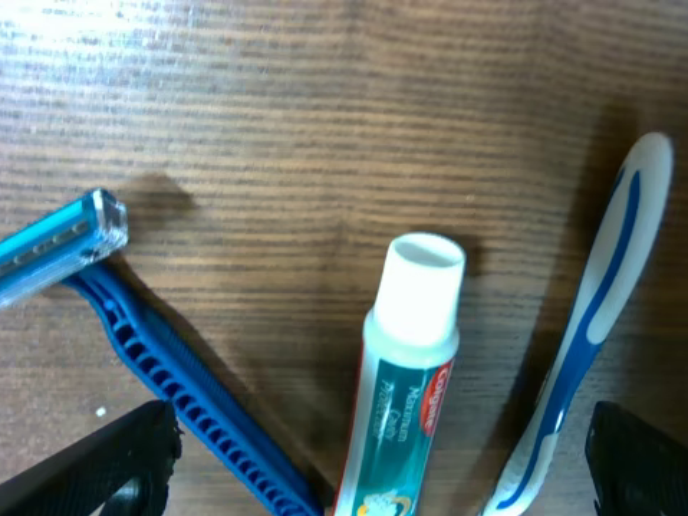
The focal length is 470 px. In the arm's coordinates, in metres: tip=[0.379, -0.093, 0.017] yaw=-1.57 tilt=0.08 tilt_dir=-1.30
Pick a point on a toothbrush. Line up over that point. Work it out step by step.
Toothbrush: at (631, 222)
Going straight down, the gripper lands at: (378, 397)
Offset right in the image ≈ 0.055 m
Offset up in the image ≈ 0.037 m
Image right, in the arm's axes = (cos(yaw), sin(yaw)) = (cos(-1.57), sin(-1.57)) = (0.001, -1.000)
Image up, in the arm's axes = (-sin(yaw), cos(yaw)) = (1.000, 0.001)
Move = offset right × image right + offset up × image up = 0.055 × (0.001, -1.000) + 0.037 × (1.000, 0.001) = (0.037, -0.055) m
Goal = tip + move = (0.379, -0.093) + (0.037, -0.055) = (0.416, -0.148) m
Distance to move = √(0.037² + (-0.055)²) = 0.066 m
Lined up to begin with (within 0.02 m)? 0.066 ≥ 0.02, so no
